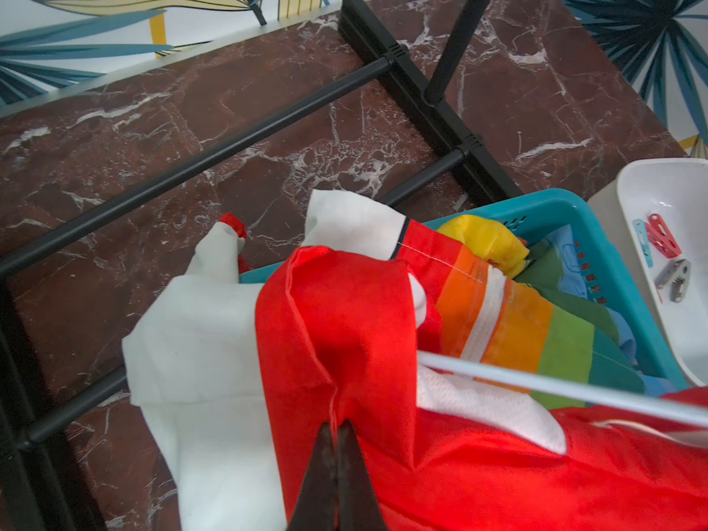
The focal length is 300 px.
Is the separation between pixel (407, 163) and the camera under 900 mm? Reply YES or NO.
YES

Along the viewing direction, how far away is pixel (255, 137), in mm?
I'd say 355 mm.

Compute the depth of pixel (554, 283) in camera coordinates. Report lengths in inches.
11.3 in.

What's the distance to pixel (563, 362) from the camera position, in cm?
About 21.4 cm.

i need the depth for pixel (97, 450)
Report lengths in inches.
Its depth is about 10.9 in.

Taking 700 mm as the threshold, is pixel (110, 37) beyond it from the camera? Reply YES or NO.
NO

